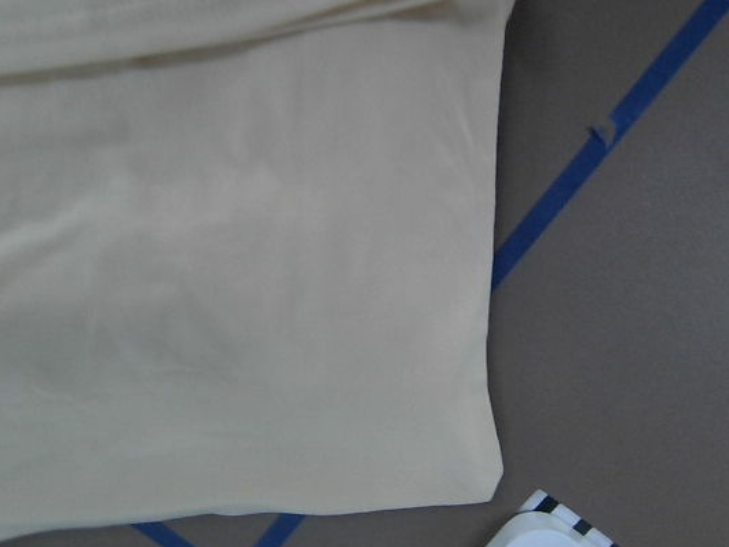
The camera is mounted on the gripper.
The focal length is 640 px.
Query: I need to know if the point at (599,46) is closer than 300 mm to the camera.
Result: Yes.
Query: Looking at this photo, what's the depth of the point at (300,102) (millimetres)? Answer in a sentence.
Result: The point at (300,102) is at a depth of 258 mm.
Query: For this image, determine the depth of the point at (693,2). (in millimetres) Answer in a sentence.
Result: From the lens, the point at (693,2) is about 251 mm away.
